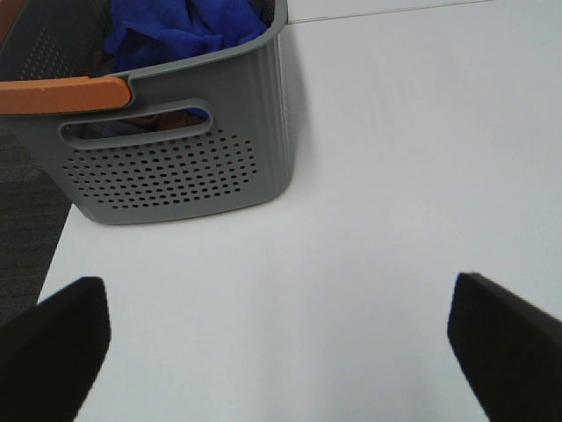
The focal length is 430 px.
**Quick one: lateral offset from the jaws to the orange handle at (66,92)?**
left: 5.8 in

